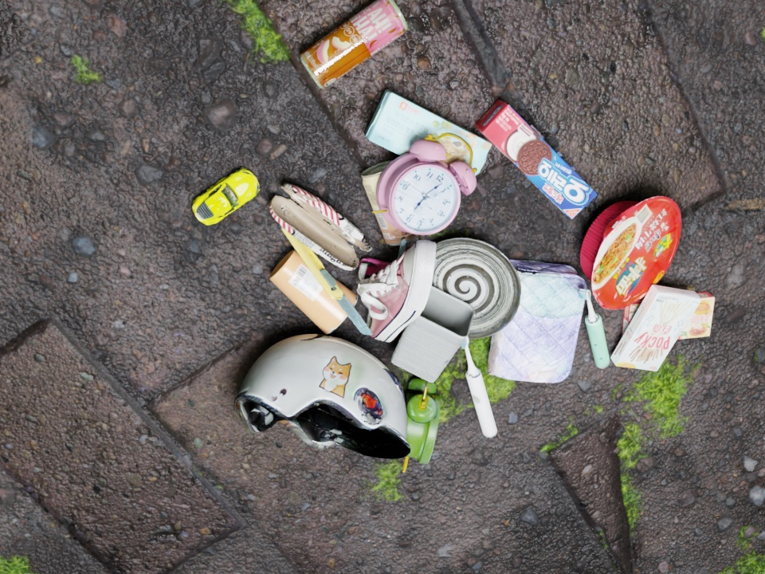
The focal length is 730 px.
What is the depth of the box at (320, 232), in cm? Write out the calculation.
Edge pixels: (272, 198), (358, 260)
Actual span: about 15.8 cm
Apparent span = sqrt((358 - 272)^2 + (260 - 198)^2) = 106 px
Depth = focal length * actual span / apparent span = 730 * 15.8 / 106 = 108.8 cm
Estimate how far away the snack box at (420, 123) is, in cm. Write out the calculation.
Edge pixels: (375, 111), (484, 166)
Actual span: about 17.8 cm
Apparent span = sqrt((484 - 375)^2 + (166 - 111)^2) = 122 px
Depth = focal length * actual span / apparent span = 730 * 17.8 / 122 = 106.5 cm
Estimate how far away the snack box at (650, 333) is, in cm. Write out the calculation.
Edge pixels: (677, 288), (632, 367)
Actual span: about 15.1 cm
Apparent span = sqrt((677 - 632)^2 + (367 - 288)^2) = 91 px
Depth = focal length * actual span / apparent span = 730 * 15.1 / 91 = 121.1 cm
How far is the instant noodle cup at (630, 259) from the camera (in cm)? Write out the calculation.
Edge pixels: (624, 201), (624, 307)
Actual span: about 16.6 cm
Apparent span = 307 - 201 = 106 px
Depth = focal length * actual span / apparent span = 730 * 16.6 / 106 = 114.3 cm
